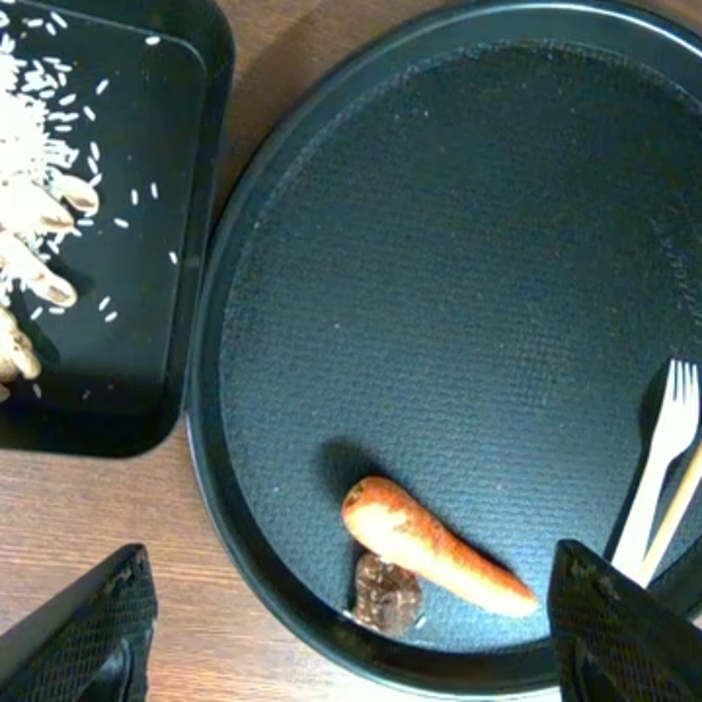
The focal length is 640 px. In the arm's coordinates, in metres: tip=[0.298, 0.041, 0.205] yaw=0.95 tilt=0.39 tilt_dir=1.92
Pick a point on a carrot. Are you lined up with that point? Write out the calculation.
Carrot: at (433, 550)
Where the gripper would land: (256, 363)
Error right in the image: about 0.089 m
Error up in the image: about -0.097 m
Image right, in the arm's axes = (cos(yaw), sin(yaw)) = (cos(0.95), sin(0.95)) = (0.582, 0.813)
Image up, in the arm's axes = (-sin(yaw), cos(yaw)) = (-0.813, 0.582)
Move = error right * image right + error up * image up = 0.089 * (0.582, 0.813) + (-0.097) * (-0.813, 0.582) = (0.131, 0.016) m
Target = tip + move = (0.298, 0.041) + (0.131, 0.016) = (0.429, 0.057) m
Distance to move = sqrt(0.131^2 + 0.016^2) = 0.132 m
Lined up (within 0.02 m)? 0.132 >= 0.02, so no
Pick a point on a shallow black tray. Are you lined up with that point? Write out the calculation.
Shallow black tray: at (199, 234)
Where the gripper would land: (256, 363)
Error right in the image: about -0.024 m
Error up in the image: about 0.060 m
Image right, in the arm's axes = (cos(yaw), sin(yaw)) = (cos(0.95), sin(0.95)) = (0.582, 0.813)
Image up, in the arm's axes = (-sin(yaw), cos(yaw)) = (-0.813, 0.582)
Move = error right * image right + error up * image up = -0.024 * (0.582, 0.813) + 0.060 * (-0.813, 0.582) = (-0.063, 0.015) m
Target = tip + move = (0.298, 0.041) + (-0.063, 0.015) = (0.235, 0.056) m
Distance to move = sqrt((-0.063)^2 + 0.015^2) = 0.065 m
Lined up (within 0.02 m)? 0.065 >= 0.02, so no
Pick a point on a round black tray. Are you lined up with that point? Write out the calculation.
Round black tray: at (511, 254)
Where the gripper would land: (256, 363)
Error right in the image: about 0.129 m
Error up in the image: about 0.054 m
Image right, in the arm's axes = (cos(yaw), sin(yaw)) = (cos(0.95), sin(0.95)) = (0.582, 0.813)
Image up, in the arm's axes = (-sin(yaw), cos(yaw)) = (-0.813, 0.582)
Move = error right * image right + error up * image up = 0.129 * (0.582, 0.813) + 0.054 * (-0.813, 0.582) = (0.031, 0.136) m
Target = tip + move = (0.298, 0.041) + (0.031, 0.136) = (0.329, 0.177) m
Distance to move = sqrt(0.031^2 + 0.136^2) = 0.139 m
Lined up (within 0.02 m)? 0.139 >= 0.02, so no
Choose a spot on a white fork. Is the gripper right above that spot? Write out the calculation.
White fork: at (658, 468)
Where the gripper would land: (256, 363)
Error right in the image: about 0.228 m
Error up in the image: about -0.066 m
Image right, in the arm's axes = (cos(yaw), sin(yaw)) = (cos(0.95), sin(0.95)) = (0.582, 0.813)
Image up, in the arm's axes = (-sin(yaw), cos(yaw)) = (-0.813, 0.582)
Move = error right * image right + error up * image up = 0.228 * (0.582, 0.813) + (-0.066) * (-0.813, 0.582) = (0.186, 0.147) m
Target = tip + move = (0.298, 0.041) + (0.186, 0.147) = (0.484, 0.188) m
Distance to move = sqrt(0.186^2 + 0.147^2) = 0.237 m
Lined up (within 0.02 m)? 0.237 >= 0.02, so no
